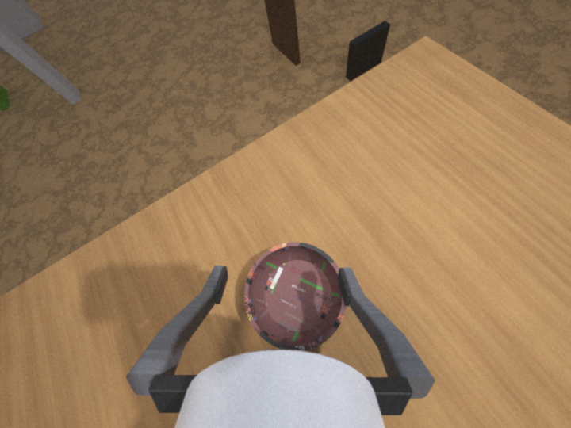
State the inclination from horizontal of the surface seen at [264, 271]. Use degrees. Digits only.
73

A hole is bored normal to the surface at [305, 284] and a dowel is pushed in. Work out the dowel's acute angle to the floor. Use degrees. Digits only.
90

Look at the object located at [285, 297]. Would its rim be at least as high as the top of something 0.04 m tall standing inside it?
no

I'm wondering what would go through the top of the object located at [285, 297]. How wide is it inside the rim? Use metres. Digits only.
0.07

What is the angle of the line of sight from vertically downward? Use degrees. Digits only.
23

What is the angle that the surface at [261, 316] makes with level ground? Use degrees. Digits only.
74

